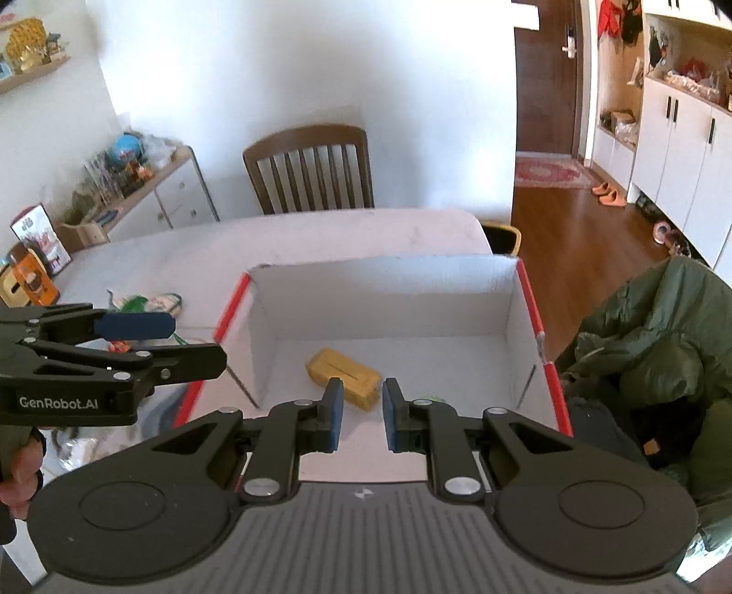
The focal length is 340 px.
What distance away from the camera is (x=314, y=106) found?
108.4cm

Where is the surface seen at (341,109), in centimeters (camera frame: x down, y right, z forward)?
(-70.1, -7.3, 108.4)

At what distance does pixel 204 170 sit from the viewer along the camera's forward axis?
4.208 ft

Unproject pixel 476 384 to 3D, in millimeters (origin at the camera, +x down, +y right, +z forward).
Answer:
(81, 116, 329)

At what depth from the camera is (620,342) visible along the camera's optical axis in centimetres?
50.6

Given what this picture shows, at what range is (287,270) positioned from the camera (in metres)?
0.34

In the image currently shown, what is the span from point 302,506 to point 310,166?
4.093ft

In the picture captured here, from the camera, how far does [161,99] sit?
1.04 m

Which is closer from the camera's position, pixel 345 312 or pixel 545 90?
pixel 345 312

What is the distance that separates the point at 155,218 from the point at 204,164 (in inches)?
15.07

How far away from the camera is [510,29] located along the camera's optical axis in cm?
78.1

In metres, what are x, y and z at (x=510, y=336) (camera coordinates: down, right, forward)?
(0.033, 0.155, 0.335)

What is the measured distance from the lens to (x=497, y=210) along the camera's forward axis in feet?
4.27

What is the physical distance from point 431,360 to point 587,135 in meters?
2.88

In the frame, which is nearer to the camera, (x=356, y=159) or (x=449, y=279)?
(x=449, y=279)

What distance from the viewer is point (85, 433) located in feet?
1.11

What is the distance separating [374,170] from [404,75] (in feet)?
1.29

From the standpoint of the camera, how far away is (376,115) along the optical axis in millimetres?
1093

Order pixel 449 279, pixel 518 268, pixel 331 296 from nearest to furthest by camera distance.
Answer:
1. pixel 518 268
2. pixel 449 279
3. pixel 331 296

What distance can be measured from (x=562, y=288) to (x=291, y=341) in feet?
4.75

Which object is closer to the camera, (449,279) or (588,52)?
(449,279)

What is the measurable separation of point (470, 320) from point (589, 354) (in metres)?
0.45

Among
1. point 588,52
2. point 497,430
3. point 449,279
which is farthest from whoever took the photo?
point 588,52
